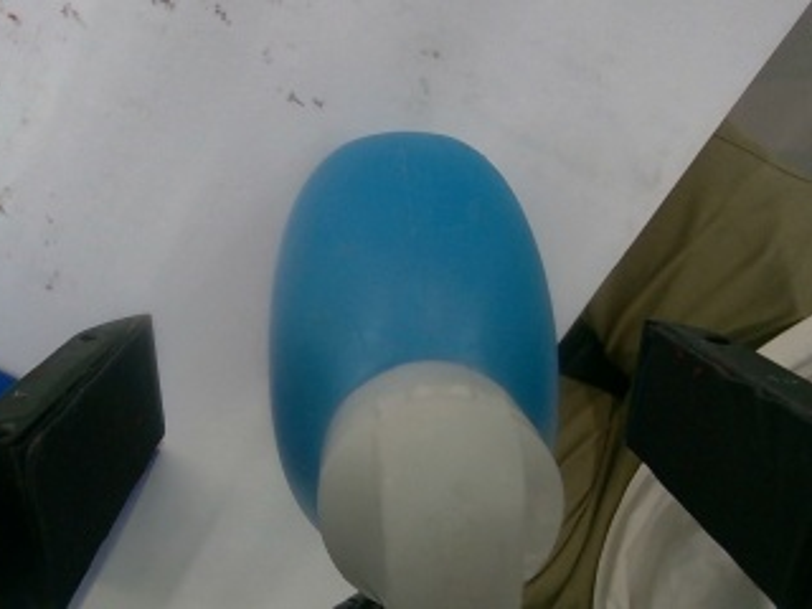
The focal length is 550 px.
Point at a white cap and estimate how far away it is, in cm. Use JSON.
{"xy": [440, 480], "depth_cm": 6.7}
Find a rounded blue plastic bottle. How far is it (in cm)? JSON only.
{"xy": [414, 298], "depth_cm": 8.6}
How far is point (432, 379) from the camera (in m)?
0.075
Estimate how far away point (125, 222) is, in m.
0.253
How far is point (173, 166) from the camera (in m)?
0.246
